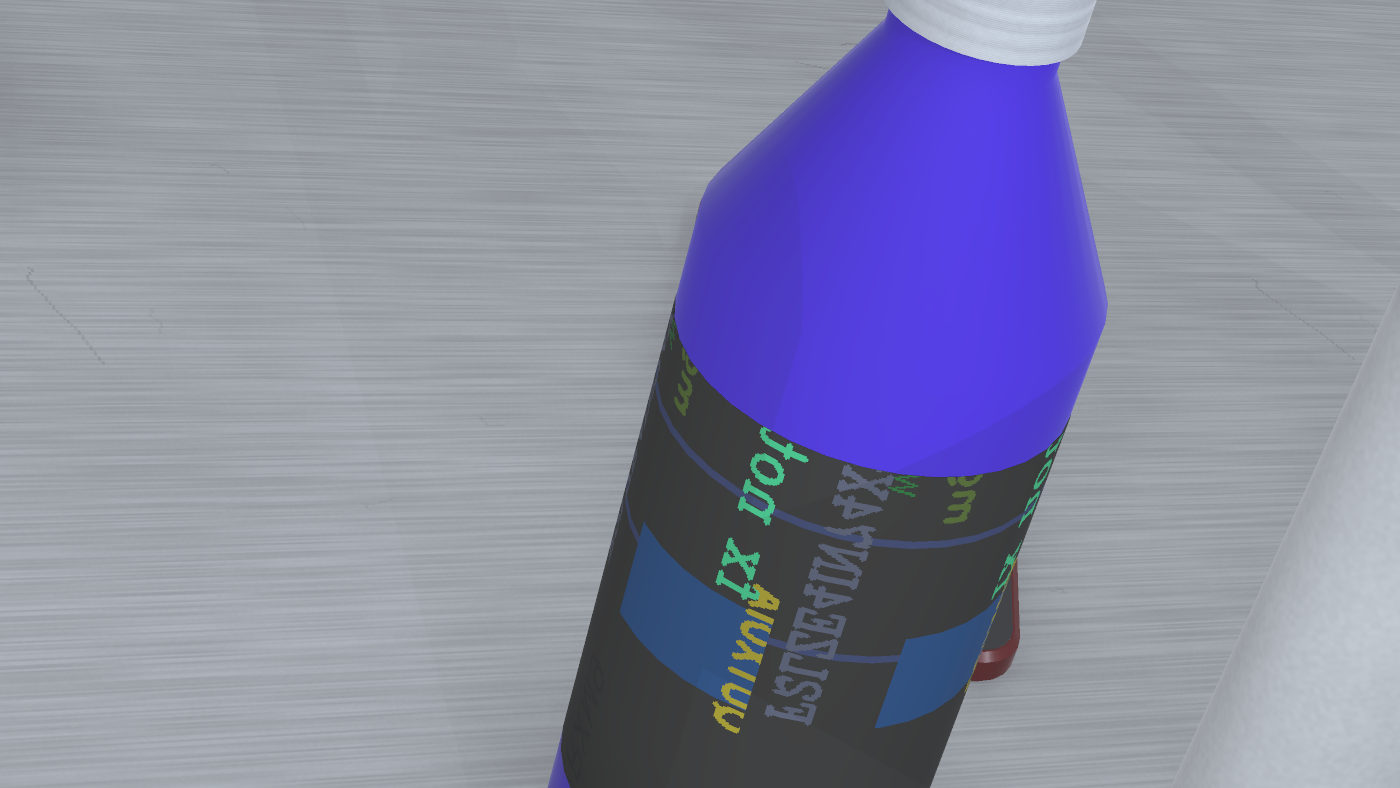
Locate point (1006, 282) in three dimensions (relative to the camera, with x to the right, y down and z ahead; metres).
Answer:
(0.044, -0.016, 0.376)

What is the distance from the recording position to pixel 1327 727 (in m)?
0.22

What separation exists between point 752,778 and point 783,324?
0.276ft

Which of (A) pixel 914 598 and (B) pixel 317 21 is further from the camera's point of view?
(B) pixel 317 21

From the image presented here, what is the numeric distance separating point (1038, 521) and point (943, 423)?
195 millimetres

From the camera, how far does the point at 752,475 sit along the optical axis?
1.287 feet

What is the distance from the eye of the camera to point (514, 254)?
1.998 ft

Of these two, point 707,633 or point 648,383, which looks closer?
point 707,633

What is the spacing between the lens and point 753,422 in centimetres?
38.8

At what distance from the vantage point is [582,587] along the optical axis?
20.40 inches

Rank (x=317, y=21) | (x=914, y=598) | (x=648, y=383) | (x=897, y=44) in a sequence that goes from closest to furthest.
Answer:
1. (x=897, y=44)
2. (x=914, y=598)
3. (x=648, y=383)
4. (x=317, y=21)

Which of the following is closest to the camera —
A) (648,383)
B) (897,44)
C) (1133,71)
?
(897,44)

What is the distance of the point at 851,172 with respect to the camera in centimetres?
37.5

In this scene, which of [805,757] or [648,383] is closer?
[805,757]

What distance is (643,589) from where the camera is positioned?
0.42 metres

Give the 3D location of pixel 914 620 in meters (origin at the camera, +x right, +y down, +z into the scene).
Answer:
(0.033, 0.035, 0.405)

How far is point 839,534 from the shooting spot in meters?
0.39

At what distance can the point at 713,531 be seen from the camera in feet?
1.32

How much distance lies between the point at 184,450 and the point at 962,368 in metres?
0.21

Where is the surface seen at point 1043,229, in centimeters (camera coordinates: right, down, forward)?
(5.0, -2.4, 37.8)

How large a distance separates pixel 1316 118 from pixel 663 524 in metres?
0.41

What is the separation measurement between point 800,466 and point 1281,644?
6.68 inches

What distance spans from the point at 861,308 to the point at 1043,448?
4.3 centimetres
